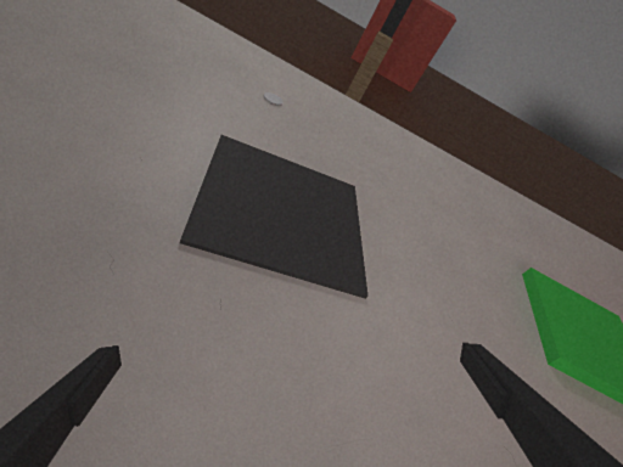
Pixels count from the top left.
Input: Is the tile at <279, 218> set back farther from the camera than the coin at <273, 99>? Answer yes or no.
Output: no
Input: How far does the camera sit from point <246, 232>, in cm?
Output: 21.0 centimetres
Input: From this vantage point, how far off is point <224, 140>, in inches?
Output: 10.3 inches
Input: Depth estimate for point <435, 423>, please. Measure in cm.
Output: 18.0 centimetres
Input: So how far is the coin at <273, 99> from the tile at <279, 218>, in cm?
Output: 15.8 centimetres
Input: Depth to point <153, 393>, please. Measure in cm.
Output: 13.8 centimetres
